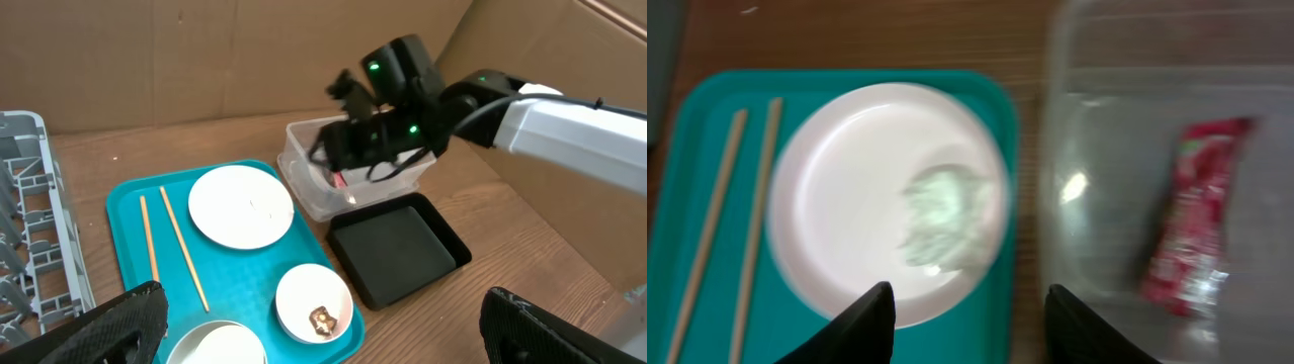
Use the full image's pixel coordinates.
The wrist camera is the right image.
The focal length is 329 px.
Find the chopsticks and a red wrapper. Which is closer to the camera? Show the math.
Chopsticks: at (709, 223), depth ≈ 28.5 cm
Red wrapper: at (1194, 233), depth ≈ 20.7 cm
Compare the depths: 20.7 < 28.5
Closer: red wrapper
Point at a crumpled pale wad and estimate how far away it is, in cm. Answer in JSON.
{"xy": [940, 218], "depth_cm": 25.3}
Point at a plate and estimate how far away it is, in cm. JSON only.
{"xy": [849, 161], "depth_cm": 27.1}
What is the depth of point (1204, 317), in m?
0.221
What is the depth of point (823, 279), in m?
0.256
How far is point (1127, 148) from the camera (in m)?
0.245
